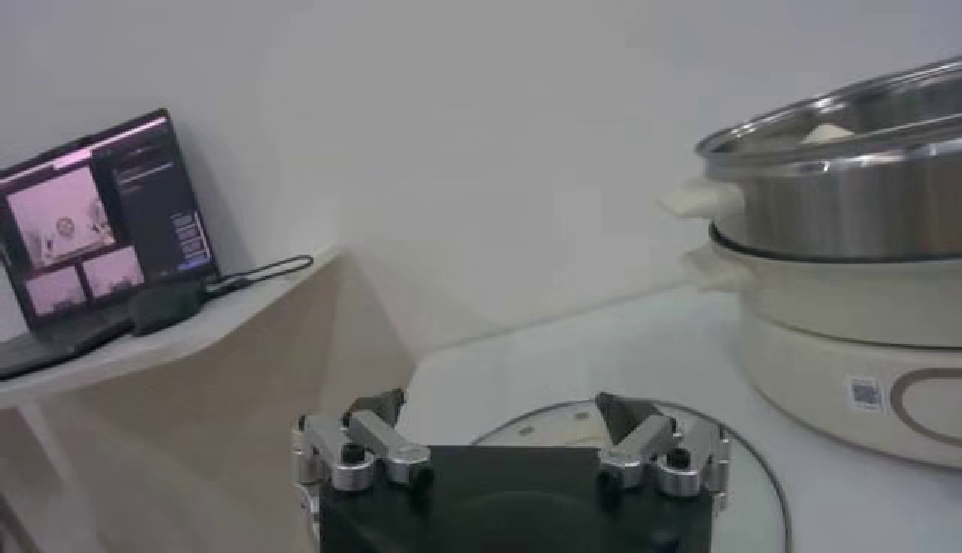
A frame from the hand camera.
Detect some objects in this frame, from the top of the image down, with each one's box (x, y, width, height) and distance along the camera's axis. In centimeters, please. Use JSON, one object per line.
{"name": "white electric steamer pot", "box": [663, 59, 299, 408], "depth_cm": 29.2}
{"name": "laptop", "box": [0, 110, 218, 270], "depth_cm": 72.1}

